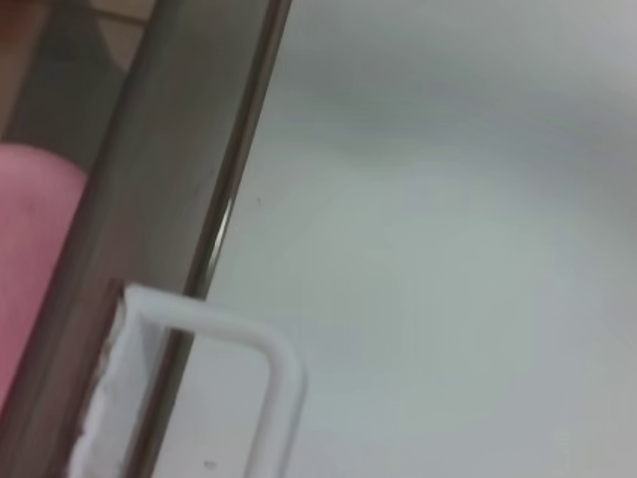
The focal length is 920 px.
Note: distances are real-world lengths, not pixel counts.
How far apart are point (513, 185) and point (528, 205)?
0.011 metres

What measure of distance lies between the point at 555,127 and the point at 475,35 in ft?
0.183

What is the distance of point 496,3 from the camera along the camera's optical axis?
0.437m

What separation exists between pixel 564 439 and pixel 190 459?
0.162 m

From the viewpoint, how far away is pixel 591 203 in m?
0.421

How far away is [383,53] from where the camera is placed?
0.433 m

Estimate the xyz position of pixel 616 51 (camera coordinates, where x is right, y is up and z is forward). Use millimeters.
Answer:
(135, 85, 433)

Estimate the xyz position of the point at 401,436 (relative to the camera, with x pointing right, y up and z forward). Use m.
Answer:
(0.036, -0.086, 0.402)

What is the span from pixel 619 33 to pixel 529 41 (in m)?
0.040

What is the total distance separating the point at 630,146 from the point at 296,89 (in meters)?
0.152

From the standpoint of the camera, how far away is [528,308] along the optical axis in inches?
16.24

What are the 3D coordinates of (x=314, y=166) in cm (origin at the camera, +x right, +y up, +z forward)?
(-0.2, 3.4, 42.3)

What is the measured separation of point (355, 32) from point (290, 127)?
0.054 meters

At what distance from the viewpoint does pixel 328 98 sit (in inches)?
16.88

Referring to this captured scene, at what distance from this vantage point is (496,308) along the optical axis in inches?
16.23

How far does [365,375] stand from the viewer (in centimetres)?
40.7

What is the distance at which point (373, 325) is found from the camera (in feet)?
1.348

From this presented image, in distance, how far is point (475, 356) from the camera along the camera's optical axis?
40.9 cm
